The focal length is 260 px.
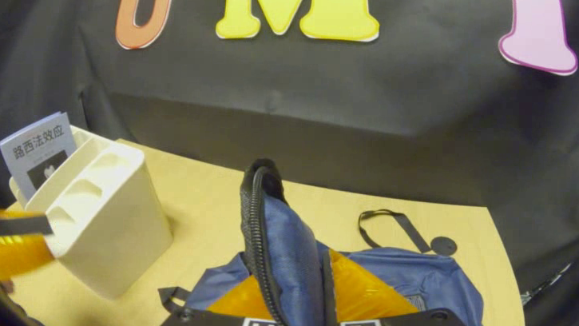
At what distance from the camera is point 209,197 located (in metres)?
0.540

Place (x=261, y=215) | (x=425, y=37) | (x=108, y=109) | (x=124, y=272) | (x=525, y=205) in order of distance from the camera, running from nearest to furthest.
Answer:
1. (x=261, y=215)
2. (x=124, y=272)
3. (x=425, y=37)
4. (x=525, y=205)
5. (x=108, y=109)

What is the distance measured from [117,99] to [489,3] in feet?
3.382

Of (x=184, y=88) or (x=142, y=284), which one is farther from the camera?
(x=184, y=88)

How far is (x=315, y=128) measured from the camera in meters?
0.498

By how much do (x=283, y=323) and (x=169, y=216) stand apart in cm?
48.1

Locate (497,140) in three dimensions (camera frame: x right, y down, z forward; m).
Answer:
(0.392, -0.039, 0.364)

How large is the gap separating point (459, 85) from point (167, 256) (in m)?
0.610

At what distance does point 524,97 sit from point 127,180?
0.651 m

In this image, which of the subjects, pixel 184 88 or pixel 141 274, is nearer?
pixel 141 274

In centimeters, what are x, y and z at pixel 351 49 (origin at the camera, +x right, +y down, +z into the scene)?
(10.9, -23.1, 40.6)

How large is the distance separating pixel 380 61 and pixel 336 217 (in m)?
0.348

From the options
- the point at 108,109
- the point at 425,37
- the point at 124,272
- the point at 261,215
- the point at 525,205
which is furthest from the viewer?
the point at 108,109

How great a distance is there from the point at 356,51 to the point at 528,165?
1.470 ft

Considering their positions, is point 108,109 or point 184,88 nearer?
point 184,88

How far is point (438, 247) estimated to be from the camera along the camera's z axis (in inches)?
15.80

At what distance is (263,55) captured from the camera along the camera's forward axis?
0.481m

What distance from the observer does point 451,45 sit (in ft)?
1.052

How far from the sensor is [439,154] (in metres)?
0.434

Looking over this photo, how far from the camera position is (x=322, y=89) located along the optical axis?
46.1cm

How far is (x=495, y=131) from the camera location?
1.171 feet

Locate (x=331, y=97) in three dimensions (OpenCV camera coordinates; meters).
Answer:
(0.077, -0.140, 0.460)

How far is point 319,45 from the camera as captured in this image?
42.8 centimetres
